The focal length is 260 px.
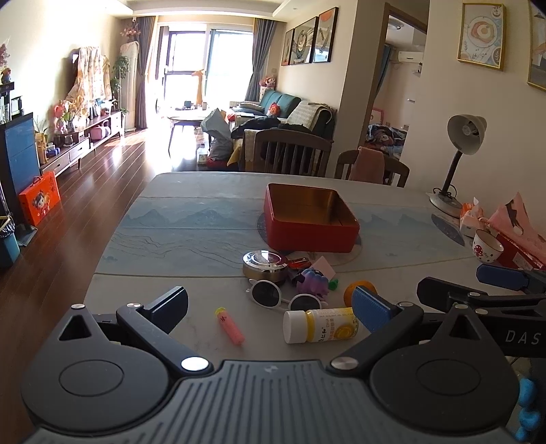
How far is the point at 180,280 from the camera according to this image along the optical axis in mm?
392

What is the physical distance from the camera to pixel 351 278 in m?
0.454

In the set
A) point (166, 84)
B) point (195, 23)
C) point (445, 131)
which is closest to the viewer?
point (445, 131)

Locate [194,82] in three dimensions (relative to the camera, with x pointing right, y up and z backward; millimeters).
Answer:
(-1433, 2777, -4170)

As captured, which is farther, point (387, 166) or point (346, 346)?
point (387, 166)

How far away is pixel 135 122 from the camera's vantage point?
4.127m

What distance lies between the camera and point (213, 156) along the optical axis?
2.636 m

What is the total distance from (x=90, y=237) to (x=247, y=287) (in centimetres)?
174.2

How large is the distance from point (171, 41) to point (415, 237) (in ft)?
17.411

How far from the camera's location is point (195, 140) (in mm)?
3336

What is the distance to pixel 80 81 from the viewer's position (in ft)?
7.182

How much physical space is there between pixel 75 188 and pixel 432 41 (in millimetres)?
3242

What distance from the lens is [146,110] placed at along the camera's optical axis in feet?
13.285

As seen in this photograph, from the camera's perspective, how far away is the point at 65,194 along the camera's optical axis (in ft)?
6.473

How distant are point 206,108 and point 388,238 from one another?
13.503 feet

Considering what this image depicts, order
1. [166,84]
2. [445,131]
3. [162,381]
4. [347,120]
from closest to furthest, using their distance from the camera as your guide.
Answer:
[162,381] < [445,131] < [347,120] < [166,84]

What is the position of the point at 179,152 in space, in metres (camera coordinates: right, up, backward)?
(-1.236, 1.030, -3.257)

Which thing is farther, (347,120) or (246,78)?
(246,78)

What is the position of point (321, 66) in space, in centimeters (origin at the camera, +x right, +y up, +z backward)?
(57.7, 178.4, -239.2)

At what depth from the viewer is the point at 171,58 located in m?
3.902

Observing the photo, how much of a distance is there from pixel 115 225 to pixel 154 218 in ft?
5.063

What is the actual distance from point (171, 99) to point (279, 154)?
398.3cm

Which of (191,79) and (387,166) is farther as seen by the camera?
(191,79)
